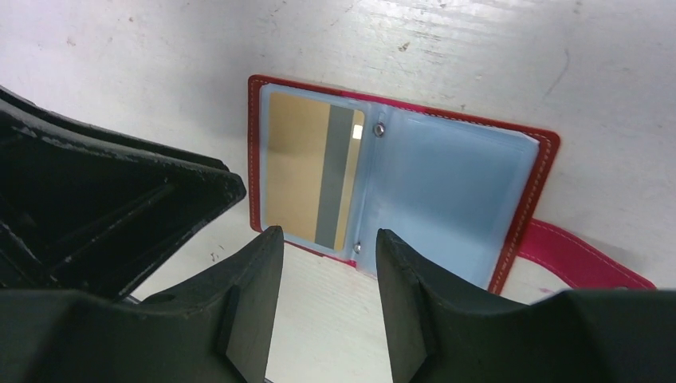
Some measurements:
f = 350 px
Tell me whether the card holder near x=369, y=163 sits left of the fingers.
no

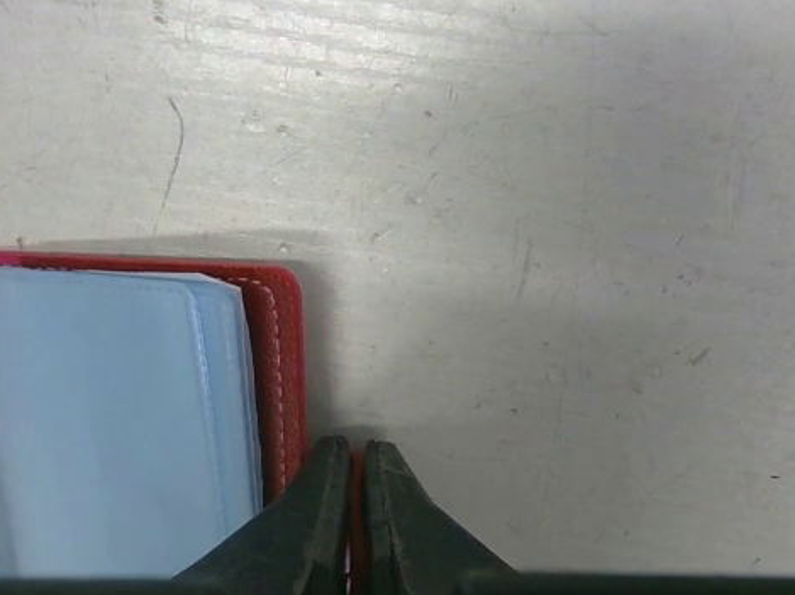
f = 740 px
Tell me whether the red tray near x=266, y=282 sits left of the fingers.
yes

